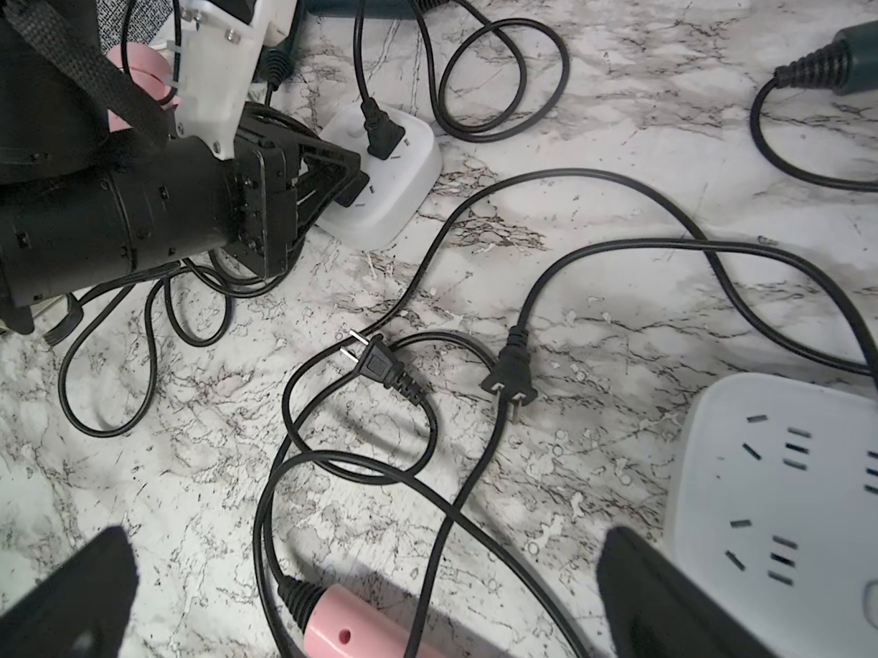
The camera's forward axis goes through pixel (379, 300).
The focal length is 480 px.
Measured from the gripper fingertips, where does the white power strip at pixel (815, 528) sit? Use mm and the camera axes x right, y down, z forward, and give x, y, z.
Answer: (175, 38, 95)
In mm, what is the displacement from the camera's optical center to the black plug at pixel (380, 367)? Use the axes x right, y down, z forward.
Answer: (7, 46, 299)
